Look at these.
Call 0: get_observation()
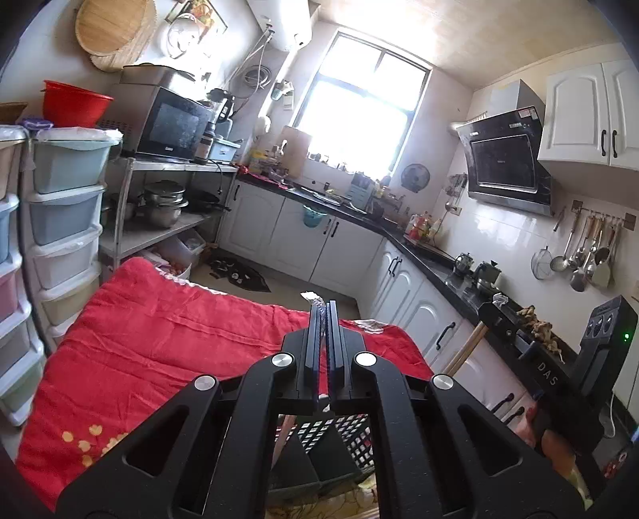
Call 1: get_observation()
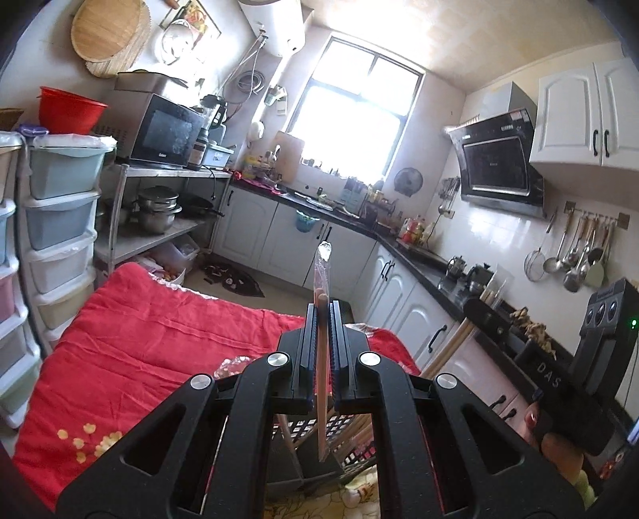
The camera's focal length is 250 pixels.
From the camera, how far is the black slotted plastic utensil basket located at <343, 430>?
approx. 0.26 m

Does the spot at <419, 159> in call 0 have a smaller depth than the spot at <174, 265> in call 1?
nope

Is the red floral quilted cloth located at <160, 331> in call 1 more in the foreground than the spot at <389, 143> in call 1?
yep

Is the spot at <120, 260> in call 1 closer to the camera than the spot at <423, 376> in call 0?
nope

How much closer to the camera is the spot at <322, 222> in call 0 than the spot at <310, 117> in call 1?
0.38 m

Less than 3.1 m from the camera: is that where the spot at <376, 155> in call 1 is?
yep

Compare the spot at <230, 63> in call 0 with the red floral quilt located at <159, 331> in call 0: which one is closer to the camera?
the red floral quilt located at <159, 331> in call 0

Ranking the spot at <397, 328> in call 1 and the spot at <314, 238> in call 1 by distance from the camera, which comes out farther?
the spot at <314, 238> in call 1

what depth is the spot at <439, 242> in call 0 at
approx. 2.03 m

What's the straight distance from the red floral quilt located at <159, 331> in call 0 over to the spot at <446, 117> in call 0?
approx. 2.91 m

